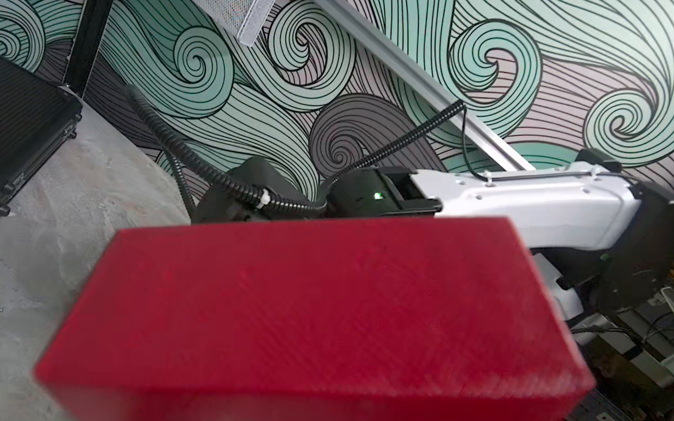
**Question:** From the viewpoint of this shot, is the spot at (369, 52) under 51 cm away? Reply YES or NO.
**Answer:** NO.

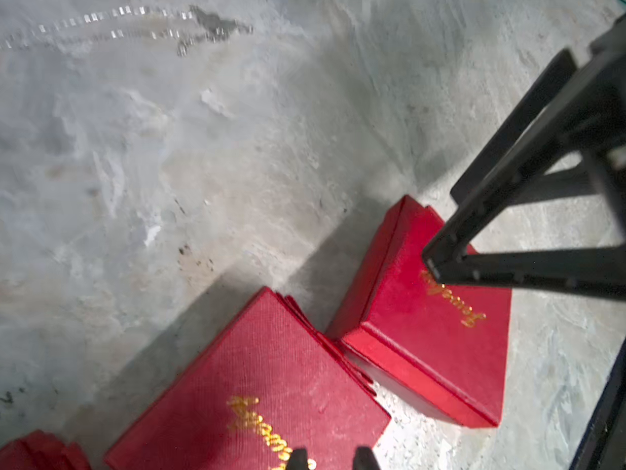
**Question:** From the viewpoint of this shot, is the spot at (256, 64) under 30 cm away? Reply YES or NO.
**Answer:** YES.

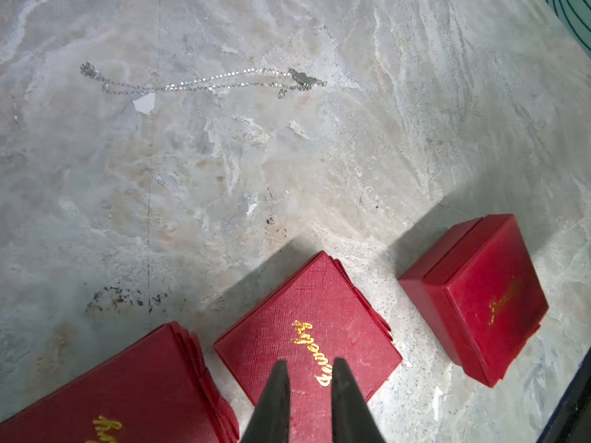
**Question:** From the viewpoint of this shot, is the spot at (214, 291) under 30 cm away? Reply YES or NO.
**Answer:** YES.

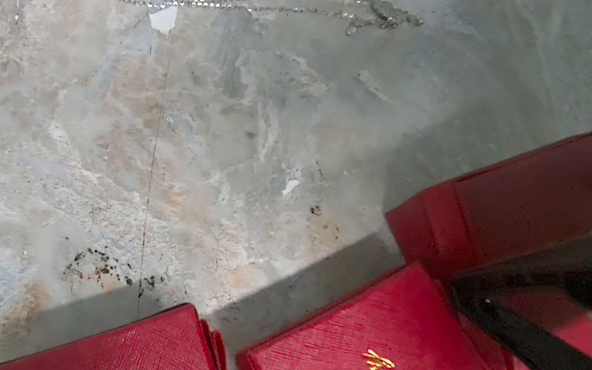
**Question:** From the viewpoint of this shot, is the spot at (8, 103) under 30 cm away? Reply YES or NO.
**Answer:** YES.

